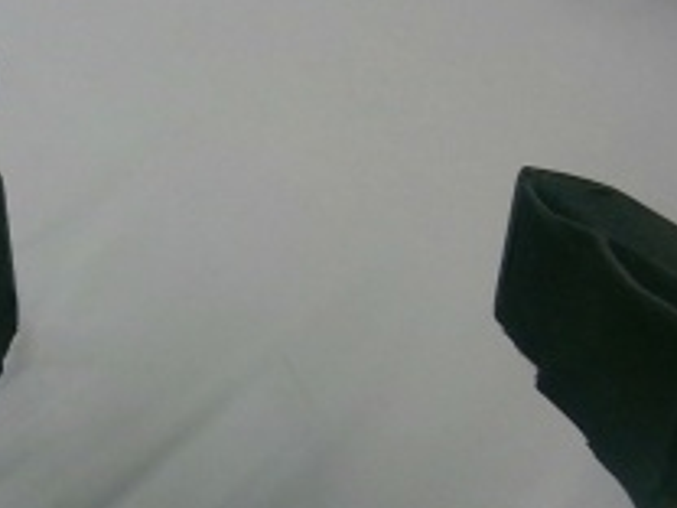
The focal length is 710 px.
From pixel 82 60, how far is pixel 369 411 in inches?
5.72

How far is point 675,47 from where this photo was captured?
1.005 feet

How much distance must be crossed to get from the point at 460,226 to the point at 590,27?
5.34 inches

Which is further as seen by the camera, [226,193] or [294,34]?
[294,34]

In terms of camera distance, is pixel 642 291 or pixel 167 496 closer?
pixel 642 291

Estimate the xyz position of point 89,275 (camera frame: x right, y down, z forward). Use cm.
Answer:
(-6.4, 0.6, 17.3)

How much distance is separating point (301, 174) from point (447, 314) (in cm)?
5.9

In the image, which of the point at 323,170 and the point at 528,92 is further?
the point at 528,92

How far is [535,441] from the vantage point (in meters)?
0.179

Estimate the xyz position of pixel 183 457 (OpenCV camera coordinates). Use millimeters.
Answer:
(-34, 45, 153)

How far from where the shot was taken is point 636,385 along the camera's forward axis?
0.085m

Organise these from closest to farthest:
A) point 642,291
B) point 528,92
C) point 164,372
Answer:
1. point 642,291
2. point 164,372
3. point 528,92

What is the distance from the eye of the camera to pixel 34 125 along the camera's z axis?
0.656ft

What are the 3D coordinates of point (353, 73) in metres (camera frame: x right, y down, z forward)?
(0.004, -0.063, 0.250)

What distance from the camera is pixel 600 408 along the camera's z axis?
0.090m

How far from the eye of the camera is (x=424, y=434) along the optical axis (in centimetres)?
17.2

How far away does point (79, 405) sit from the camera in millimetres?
153

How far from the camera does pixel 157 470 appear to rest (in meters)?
0.149

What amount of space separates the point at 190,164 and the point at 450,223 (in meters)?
0.078

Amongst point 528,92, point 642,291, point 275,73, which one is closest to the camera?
point 642,291

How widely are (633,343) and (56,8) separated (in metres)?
0.222

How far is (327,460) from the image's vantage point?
0.529 feet

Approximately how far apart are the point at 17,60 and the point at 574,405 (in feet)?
0.647
